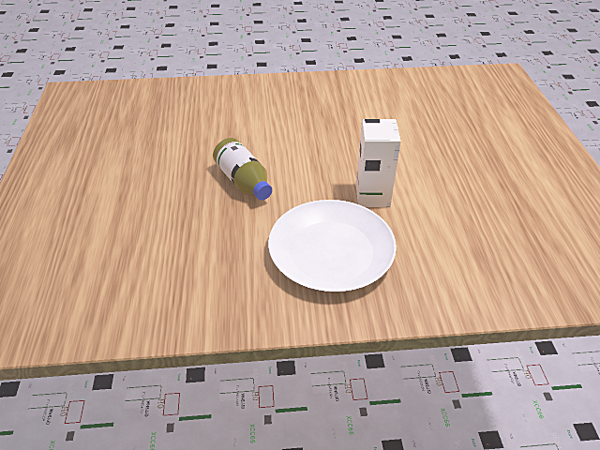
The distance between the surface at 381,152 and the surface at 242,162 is 238 mm.
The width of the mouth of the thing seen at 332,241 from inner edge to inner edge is 190 mm.
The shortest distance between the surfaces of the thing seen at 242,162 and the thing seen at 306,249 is 54 mm.
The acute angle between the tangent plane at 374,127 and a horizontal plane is 0°.
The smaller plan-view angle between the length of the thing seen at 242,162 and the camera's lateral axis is 57°.
